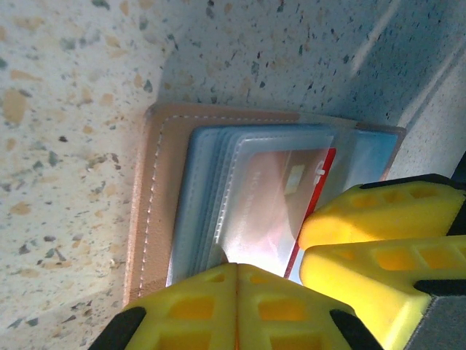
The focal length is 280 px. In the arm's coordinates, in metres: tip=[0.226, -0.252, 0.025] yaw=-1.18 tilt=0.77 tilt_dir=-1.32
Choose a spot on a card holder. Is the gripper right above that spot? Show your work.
Card holder: at (145, 211)
Spot straight below the gripper: (207, 253)
Offset right in the image ≈ -0.019 m
Offset up in the image ≈ 0.032 m
Image right, in the arm's axes = (cos(yaw), sin(yaw)) = (cos(-1.18), sin(-1.18)) = (0.381, -0.925)
Image up, in the arm's axes = (-sin(yaw), cos(yaw)) = (0.925, 0.381)
Move = offset right × image right + offset up × image up = -0.019 × (0.381, -0.925) + 0.032 × (0.925, 0.381) = (0.022, 0.030) m
Goal = tip + move = (0.226, -0.252) + (0.022, 0.030) = (0.248, -0.222) m
Length of the move = √(0.022² + 0.030²) = 0.037 m
Lined up (within 0.02 m)? 0.037 ≥ 0.02, so no
